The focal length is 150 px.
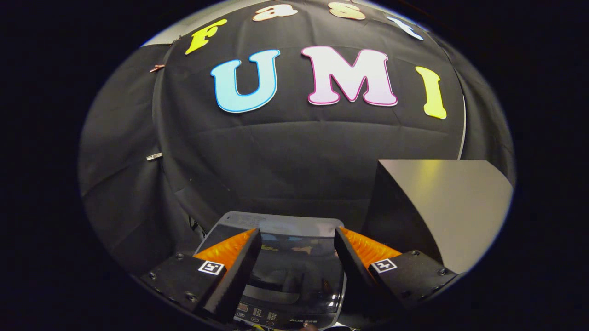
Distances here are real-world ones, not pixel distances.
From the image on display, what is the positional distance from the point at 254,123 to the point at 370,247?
608 mm

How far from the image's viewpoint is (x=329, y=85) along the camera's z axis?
0.47 meters

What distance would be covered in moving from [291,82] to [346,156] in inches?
15.77

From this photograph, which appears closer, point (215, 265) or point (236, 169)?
point (215, 265)

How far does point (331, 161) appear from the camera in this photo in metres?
0.59

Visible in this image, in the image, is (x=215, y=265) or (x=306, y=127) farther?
(x=306, y=127)

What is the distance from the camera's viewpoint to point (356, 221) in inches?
27.79

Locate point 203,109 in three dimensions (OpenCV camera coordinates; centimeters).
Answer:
(-45.9, -34.7, 56.2)

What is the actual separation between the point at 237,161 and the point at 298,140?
0.30m

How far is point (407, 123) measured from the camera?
1.556 feet

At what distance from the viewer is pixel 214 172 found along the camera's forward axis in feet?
2.31

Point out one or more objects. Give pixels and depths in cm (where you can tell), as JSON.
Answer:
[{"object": "control panel", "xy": [275, 316]}, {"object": "black cloth wall", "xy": [275, 156], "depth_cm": 61.9}, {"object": "small grey top-loading washing machine", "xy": [285, 230]}]

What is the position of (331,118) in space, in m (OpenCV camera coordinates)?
(0.123, -0.230, 0.524)

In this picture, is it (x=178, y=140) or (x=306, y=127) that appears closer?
(x=306, y=127)

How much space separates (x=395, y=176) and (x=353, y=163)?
42.5 centimetres

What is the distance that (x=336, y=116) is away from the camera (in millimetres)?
518

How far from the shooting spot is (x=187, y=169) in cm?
72.8

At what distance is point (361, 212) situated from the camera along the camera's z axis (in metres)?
0.68
